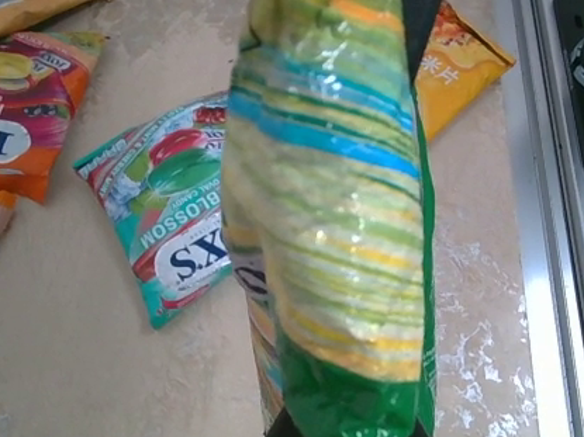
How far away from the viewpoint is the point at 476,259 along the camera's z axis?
0.383m

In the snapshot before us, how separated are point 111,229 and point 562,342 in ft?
1.076

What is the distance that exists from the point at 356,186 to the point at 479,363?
32.4cm

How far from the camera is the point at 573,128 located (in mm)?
426

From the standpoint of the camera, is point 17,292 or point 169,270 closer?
point 169,270

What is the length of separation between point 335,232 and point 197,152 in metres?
0.345

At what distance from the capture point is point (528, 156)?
419 mm

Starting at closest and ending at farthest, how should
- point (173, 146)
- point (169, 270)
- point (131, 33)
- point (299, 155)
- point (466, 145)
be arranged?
point (299, 155)
point (169, 270)
point (173, 146)
point (466, 145)
point (131, 33)

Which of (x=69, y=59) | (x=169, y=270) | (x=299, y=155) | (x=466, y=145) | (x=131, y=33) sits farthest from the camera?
(x=131, y=33)

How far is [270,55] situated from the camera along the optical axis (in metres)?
0.066

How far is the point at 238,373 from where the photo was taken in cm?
36.1

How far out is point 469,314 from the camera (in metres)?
0.365

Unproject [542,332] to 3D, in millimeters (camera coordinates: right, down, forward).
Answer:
(170, 77, 359)

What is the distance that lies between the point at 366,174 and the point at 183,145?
350mm

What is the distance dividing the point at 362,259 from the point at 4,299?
1.305 feet

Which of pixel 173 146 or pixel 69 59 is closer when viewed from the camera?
pixel 173 146

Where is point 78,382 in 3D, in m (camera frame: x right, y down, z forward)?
(-0.138, 0.106, 0.368)

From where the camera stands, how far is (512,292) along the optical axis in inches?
14.51

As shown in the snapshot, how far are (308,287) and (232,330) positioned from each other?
12.61 inches

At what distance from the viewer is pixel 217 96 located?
1.453 feet

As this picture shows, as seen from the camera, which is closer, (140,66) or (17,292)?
(17,292)

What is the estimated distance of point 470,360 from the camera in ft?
1.154

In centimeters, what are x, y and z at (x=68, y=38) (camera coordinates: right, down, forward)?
(-19.2, -15.6, 48.5)
